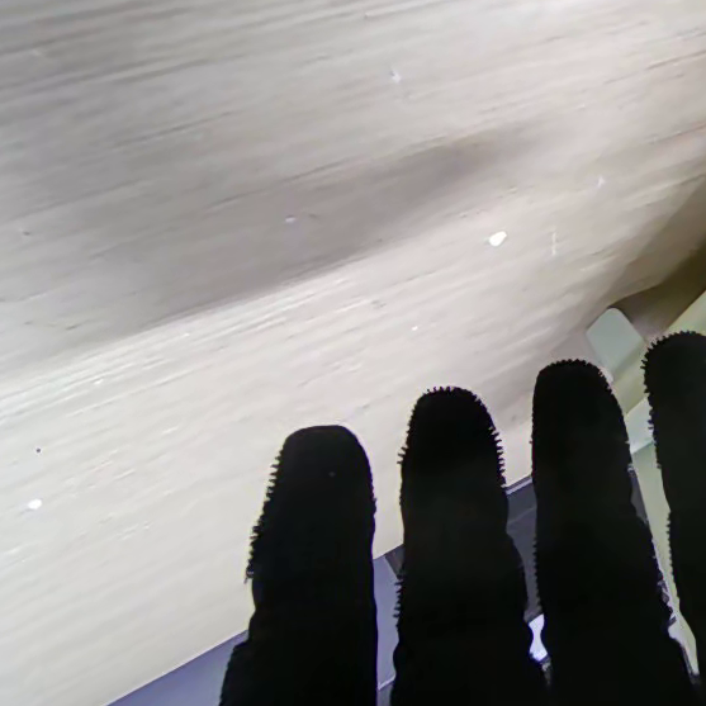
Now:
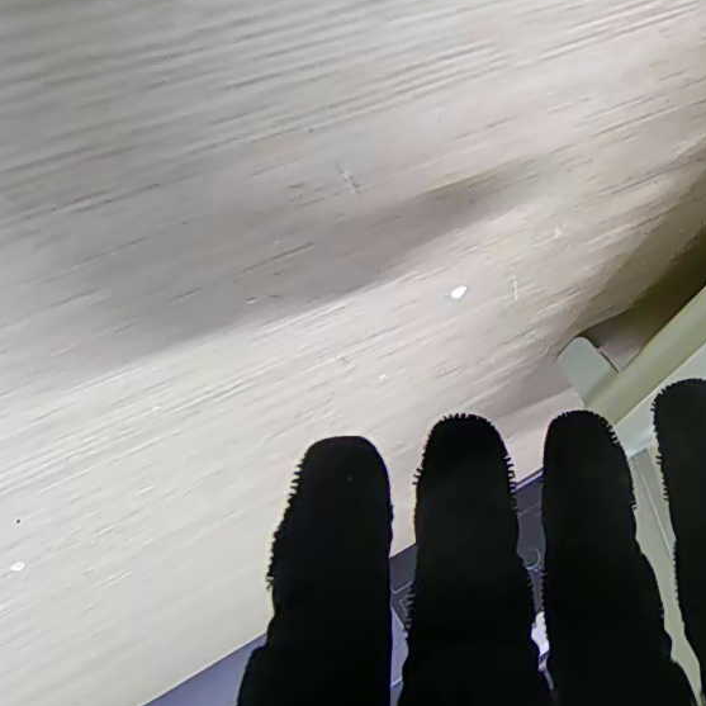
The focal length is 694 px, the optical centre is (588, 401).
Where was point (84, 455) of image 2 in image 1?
[108, 382]
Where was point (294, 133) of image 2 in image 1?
[344, 21]
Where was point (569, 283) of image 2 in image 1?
[607, 243]
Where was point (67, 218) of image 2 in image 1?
[105, 91]
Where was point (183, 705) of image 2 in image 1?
[193, 682]
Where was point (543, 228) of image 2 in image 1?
[586, 174]
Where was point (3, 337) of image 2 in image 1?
[31, 229]
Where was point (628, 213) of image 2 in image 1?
[671, 168]
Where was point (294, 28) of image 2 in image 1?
out of view
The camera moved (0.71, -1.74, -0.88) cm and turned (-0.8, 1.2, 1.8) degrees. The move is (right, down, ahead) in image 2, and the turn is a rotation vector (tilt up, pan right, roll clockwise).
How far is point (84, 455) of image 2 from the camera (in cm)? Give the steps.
Same point in image 1: (108, 382)
Lens distortion: small
With the camera's turn undone = (108, 382) rotated by (0.8, -1.2, -1.8) degrees = (86, 387)
Parallax in y = 387 - 455 = -68 px
Pixels from centre = 387 - 401 = -14 px
Depth = (focal length × move down - pixels from centre × move ahead) / parallax = (694 × (-1.74) - (-14) × (-0.88)) / (-68) = (-1207.56 - 12.32) / (-68) = -1219.88 / (-68) = 17.9 cm
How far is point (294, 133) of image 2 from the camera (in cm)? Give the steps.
Same point in image 1: (344, 21)
Lens distortion: small
With the camera's turn undone = (344, 21) rotated by (0.8, -1.2, -1.8) degrees = (313, 13)
Parallax in y = 13 - 133 = -120 px
Pixels from centre = 13 - 401 = -388 px
Depth = (focal length × move down - pixels from centre × move ahead) / parallax = (694 × (-1.74) - (-388) × (-0.88)) / (-120) = (-1207.56 - 341.44) / (-120) = -1549 / (-120) = 12.9 cm
